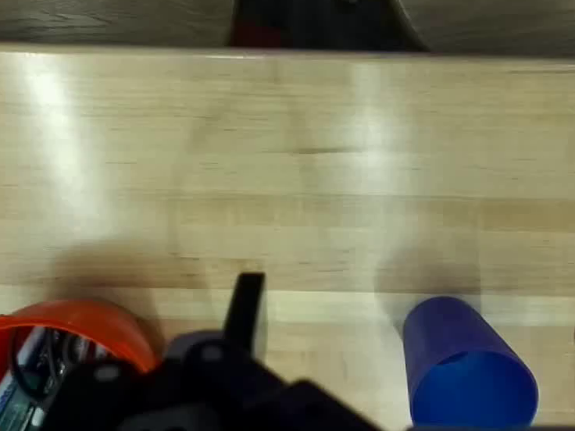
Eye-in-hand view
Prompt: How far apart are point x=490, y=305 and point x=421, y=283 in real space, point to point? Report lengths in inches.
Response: about 2.3 inches

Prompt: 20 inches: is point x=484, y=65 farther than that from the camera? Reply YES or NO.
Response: NO

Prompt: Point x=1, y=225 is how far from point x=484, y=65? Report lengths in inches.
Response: about 14.5 inches

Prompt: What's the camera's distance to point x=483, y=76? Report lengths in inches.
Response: about 15.5 inches

